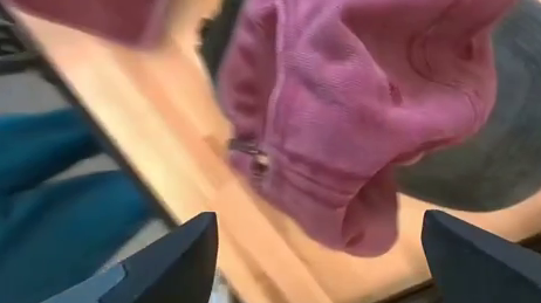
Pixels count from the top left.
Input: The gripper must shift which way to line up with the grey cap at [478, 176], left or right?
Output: To grasp the grey cap at [478, 176], the jaws have to slide right.
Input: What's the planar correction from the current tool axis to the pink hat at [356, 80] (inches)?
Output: To center the pink hat at [356, 80] on the tool axis, the gripper moves 0.5 in to the right and 1.5 in up.
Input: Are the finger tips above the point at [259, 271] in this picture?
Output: Yes.
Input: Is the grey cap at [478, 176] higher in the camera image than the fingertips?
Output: Yes.
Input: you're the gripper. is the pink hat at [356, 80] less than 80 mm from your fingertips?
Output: yes
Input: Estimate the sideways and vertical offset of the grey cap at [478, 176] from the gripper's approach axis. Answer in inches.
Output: To line the gripper up with the grey cap at [478, 176] in its own frame, it should move 4.1 in to the right and 1.3 in down.
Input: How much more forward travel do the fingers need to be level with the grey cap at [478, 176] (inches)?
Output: Counting only the direction the gripper points, the grey cap at [478, 176] is ahead of the jaw tips by 5.0 in.
